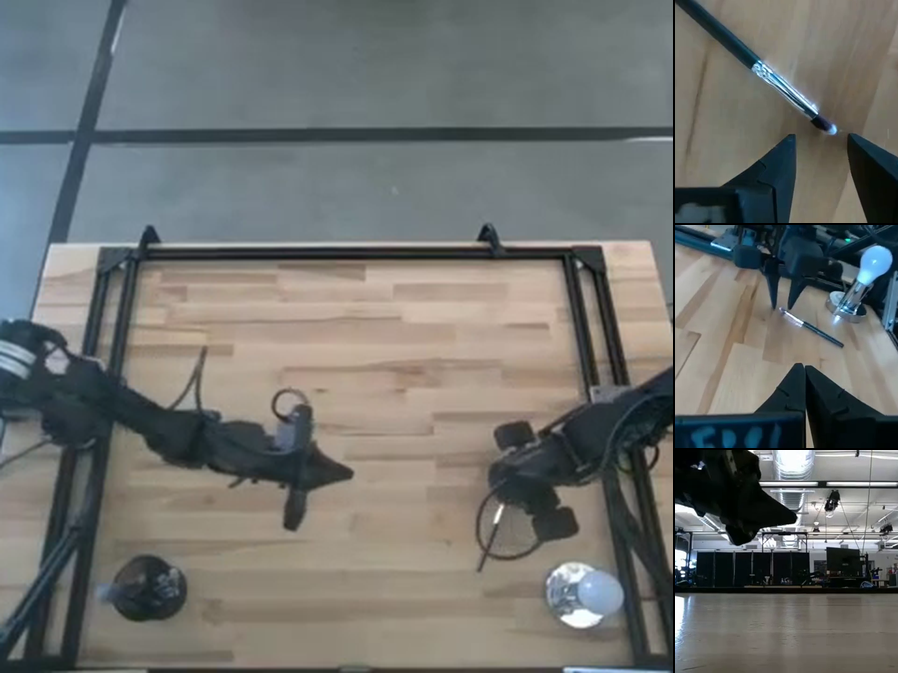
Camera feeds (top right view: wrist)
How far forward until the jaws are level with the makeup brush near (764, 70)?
Looks like 0.02 m.

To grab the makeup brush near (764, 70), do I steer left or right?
Left, I think.

